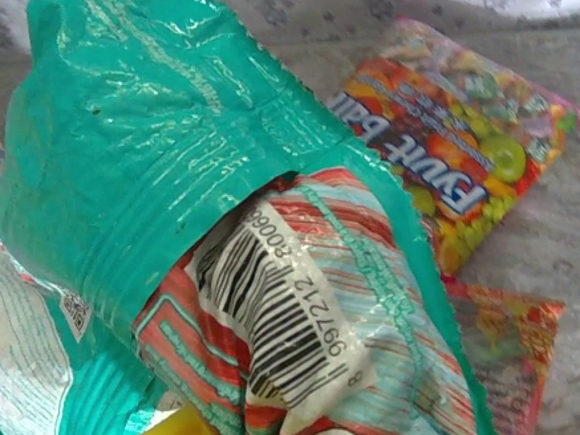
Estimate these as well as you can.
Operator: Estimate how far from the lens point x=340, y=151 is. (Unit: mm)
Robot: 85
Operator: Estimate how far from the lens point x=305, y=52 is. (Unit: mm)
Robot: 587
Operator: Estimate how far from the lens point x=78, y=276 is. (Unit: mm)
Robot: 80
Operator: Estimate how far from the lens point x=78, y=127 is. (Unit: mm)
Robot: 78
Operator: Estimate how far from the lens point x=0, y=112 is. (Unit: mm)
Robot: 593
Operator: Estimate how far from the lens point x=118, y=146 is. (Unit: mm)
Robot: 77
